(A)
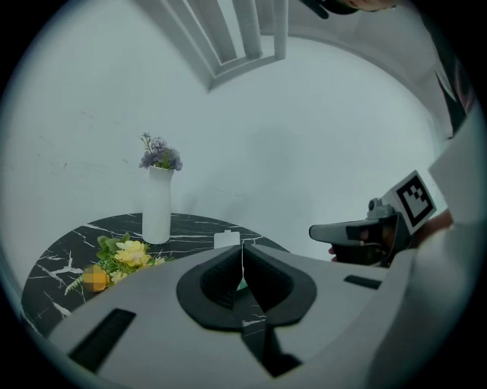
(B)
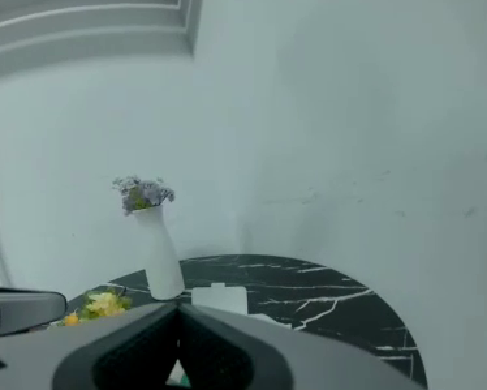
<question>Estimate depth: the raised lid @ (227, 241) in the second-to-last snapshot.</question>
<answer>Roughly 0.305 m.</answer>
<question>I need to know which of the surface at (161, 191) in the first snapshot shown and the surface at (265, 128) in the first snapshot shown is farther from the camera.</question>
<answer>The surface at (265, 128) in the first snapshot shown sits farther back.</answer>
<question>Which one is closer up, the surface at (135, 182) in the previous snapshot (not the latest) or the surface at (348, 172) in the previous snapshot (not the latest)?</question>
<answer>The surface at (135, 182) in the previous snapshot (not the latest) is closer to the camera.</answer>
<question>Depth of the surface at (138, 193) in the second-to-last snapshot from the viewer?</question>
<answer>It's about 0.433 m away.</answer>
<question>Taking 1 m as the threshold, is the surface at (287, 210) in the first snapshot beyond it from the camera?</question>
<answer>No</answer>
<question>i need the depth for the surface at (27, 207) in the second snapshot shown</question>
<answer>Its depth is about 0.407 m.</answer>
